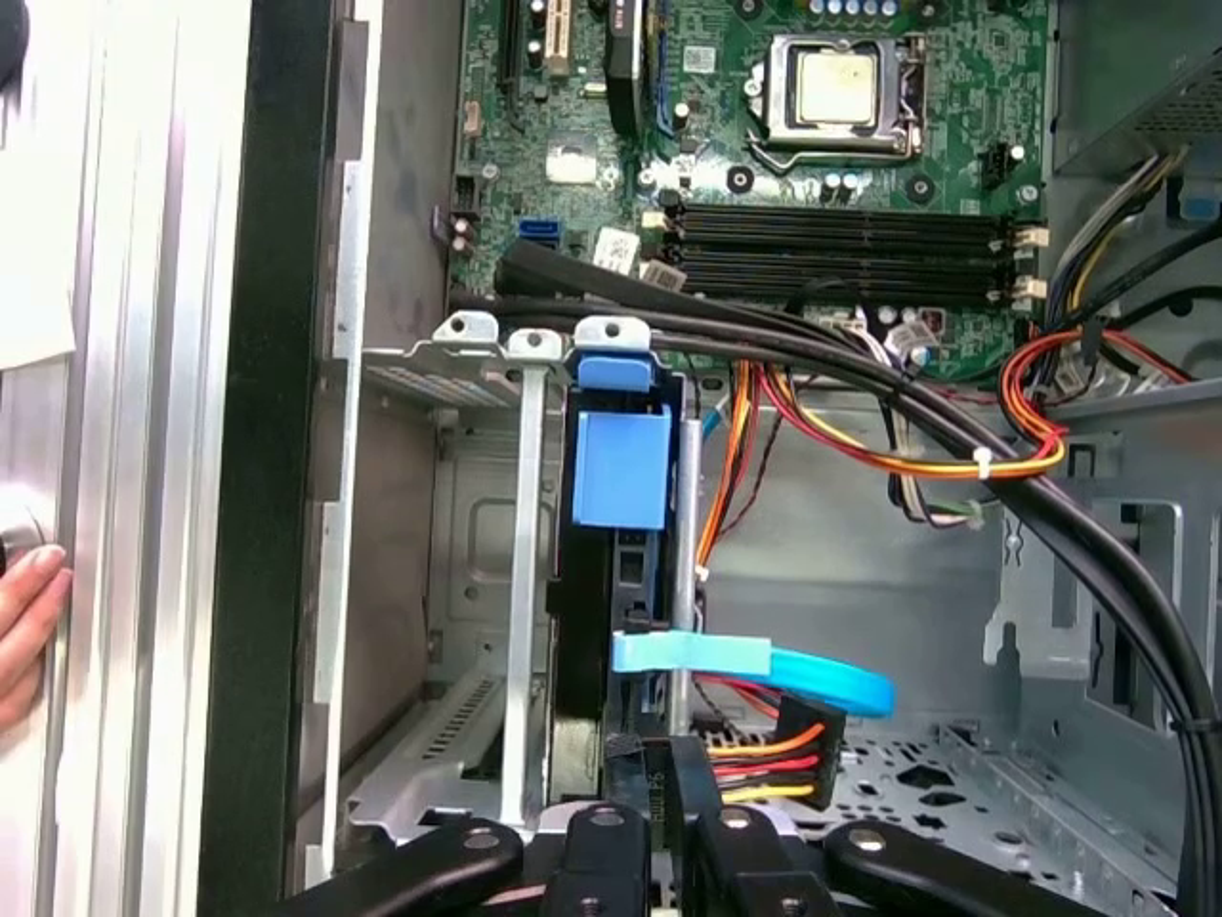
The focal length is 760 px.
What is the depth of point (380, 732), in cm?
24.5
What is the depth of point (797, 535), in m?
0.326
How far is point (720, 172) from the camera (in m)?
0.314
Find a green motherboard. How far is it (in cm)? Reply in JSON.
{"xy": [541, 148], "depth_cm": 31.7}
